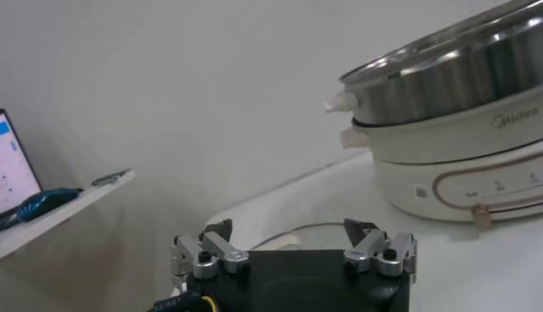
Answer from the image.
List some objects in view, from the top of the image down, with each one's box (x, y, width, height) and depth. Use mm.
- white electric cooker: [326, 0, 217, 221]; 298 mm
- stainless steel steamer pot: [340, 0, 203, 127]; 265 mm
- laptop: [0, 109, 42, 108]; 693 mm
- dark blue object: [16, 188, 67, 34]; 493 mm

